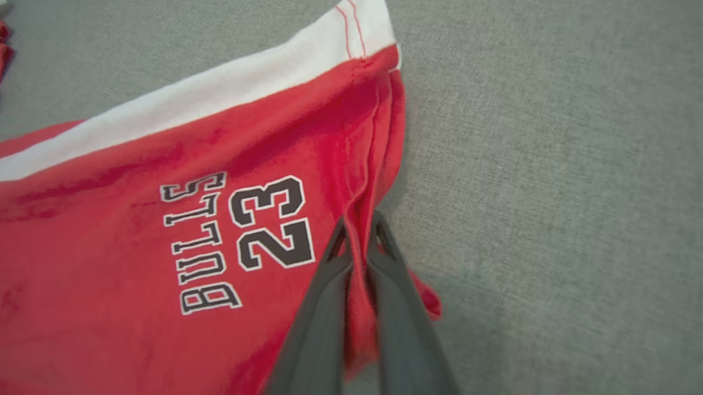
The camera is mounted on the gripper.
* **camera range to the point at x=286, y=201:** 115 millimetres
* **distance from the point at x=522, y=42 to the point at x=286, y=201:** 134 millimetres
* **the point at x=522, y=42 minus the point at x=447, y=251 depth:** 21 millimetres
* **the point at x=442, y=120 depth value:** 124 millimetres
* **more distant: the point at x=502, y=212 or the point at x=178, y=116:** The point at x=178, y=116
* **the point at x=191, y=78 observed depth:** 131 millimetres
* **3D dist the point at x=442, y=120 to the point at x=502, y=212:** 47 millimetres
